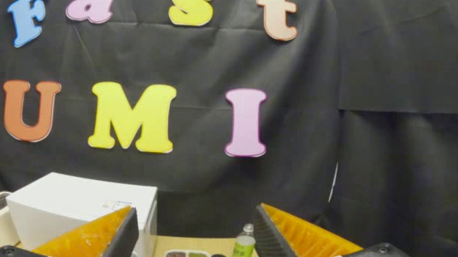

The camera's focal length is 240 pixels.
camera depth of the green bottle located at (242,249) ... 613 mm
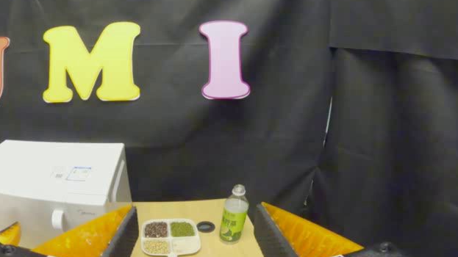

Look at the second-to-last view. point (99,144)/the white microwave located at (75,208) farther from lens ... Point (99,144)
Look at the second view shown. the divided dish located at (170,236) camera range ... 569 mm
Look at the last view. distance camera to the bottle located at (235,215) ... 536 mm
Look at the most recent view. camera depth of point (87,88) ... 682 mm
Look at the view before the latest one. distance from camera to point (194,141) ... 932 mm
